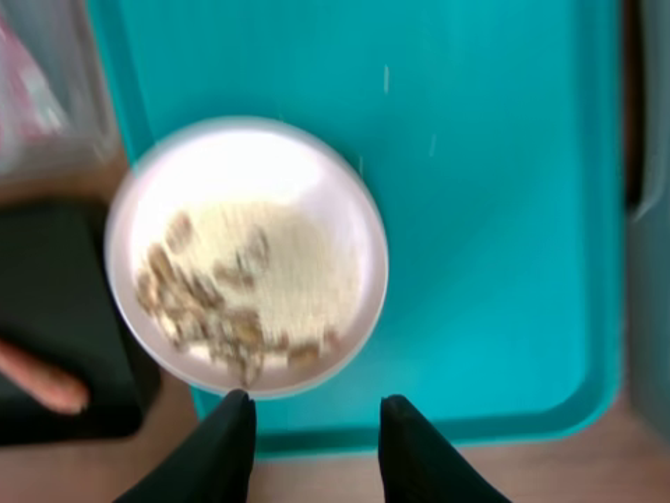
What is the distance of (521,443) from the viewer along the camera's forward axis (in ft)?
1.141

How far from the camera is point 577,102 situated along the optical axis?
0.924ft

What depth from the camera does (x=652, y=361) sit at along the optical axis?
11.42 inches

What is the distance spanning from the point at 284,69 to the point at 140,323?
0.657ft

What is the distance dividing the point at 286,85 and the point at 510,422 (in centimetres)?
28.9

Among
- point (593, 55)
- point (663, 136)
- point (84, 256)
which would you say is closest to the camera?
point (663, 136)

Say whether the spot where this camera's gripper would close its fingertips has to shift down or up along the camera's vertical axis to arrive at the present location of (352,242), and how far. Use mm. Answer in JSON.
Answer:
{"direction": "up", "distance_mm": 40}

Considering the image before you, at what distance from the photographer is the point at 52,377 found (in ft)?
1.170

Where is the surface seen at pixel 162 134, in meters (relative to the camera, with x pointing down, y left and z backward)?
(-0.081, 0.119, -0.308)

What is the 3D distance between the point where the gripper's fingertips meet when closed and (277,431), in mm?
293

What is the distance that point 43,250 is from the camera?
13.38 inches

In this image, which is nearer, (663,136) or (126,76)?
(663,136)

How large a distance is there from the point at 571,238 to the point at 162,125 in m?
0.286

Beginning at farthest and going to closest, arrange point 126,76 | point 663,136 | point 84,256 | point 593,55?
point 84,256, point 126,76, point 593,55, point 663,136

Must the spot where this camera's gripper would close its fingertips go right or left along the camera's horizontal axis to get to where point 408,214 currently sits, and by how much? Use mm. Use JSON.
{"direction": "right", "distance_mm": 54}

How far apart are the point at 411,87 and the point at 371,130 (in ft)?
0.117

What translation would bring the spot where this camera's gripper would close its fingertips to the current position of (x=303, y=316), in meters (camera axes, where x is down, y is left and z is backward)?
(0.012, 0.018, -0.224)

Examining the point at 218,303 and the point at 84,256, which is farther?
the point at 84,256

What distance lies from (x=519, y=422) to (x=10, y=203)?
0.416 metres

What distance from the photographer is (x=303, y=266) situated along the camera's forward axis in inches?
12.19

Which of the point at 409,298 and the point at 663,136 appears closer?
the point at 663,136

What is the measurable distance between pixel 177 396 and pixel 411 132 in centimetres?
27.2

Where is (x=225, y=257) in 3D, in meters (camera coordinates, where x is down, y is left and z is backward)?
(0.004, 0.075, -0.308)

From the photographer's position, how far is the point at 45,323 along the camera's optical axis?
14.05 inches

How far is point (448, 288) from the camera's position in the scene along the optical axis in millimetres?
320

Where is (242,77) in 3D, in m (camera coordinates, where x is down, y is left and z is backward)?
(-0.114, 0.061, -0.295)

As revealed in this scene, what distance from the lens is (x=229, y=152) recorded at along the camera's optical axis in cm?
28.5
